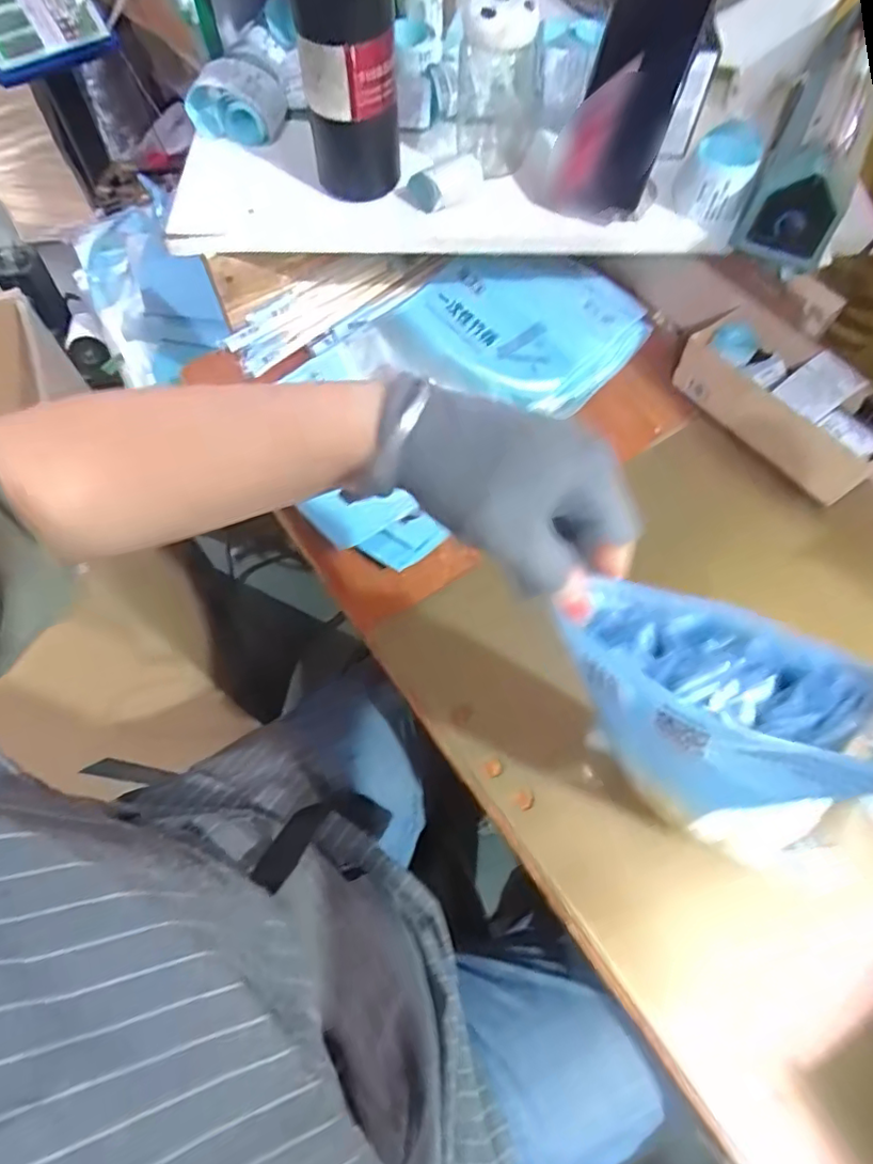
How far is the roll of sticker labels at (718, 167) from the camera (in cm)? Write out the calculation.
Edge pixels: (747, 120), (697, 224)
Physical span ≈ 10.8 cm
Span in the image = sqrt((747 - 697)^2 + (224 - 120)^2) = 115 px
Focal length ≈ 600 px
Depth = focal length * physical span / span in the image = 600 * 10.8 / 115 = 56.3 cm
